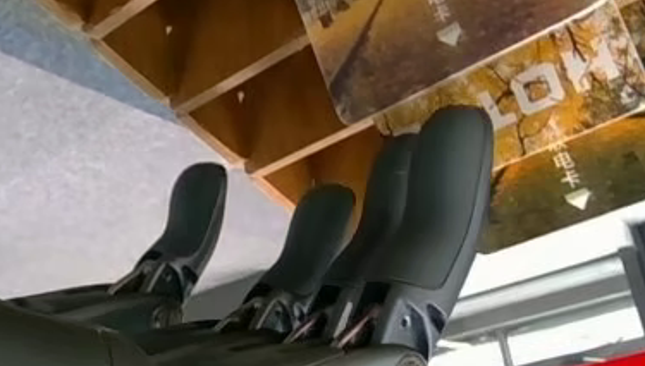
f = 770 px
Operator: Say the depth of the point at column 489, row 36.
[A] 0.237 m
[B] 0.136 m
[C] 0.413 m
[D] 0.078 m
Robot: B
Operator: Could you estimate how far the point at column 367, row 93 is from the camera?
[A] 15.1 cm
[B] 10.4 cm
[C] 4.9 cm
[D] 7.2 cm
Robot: A
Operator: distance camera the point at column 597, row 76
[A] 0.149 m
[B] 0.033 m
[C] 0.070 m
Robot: A
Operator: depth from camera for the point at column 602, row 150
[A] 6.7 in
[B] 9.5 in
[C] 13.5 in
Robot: A
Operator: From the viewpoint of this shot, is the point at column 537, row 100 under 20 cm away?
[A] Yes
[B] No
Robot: A
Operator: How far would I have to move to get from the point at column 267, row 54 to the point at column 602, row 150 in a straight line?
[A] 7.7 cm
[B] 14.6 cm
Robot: A
